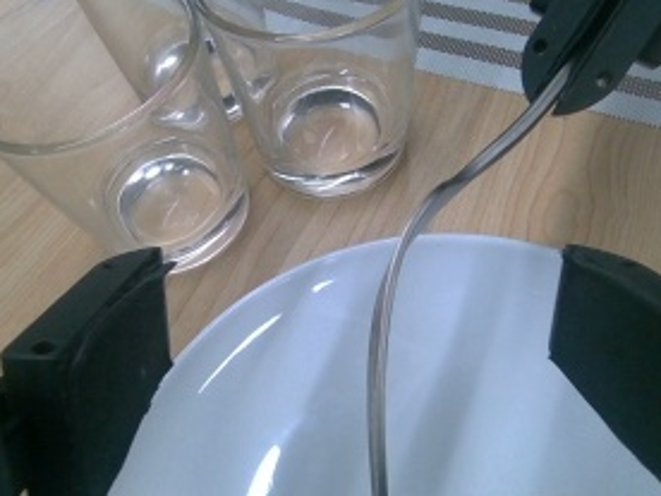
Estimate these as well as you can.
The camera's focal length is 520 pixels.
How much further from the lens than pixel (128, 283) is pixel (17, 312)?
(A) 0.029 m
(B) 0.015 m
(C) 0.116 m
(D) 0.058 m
(C)
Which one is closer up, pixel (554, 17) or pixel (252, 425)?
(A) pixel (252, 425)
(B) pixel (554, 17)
(B)
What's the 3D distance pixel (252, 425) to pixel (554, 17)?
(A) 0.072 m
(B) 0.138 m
(B)
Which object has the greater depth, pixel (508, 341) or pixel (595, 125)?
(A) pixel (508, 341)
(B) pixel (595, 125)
(B)
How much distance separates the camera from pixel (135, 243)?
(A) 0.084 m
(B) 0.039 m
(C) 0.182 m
(C)
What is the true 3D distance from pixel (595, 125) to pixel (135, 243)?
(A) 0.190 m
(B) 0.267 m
(A)
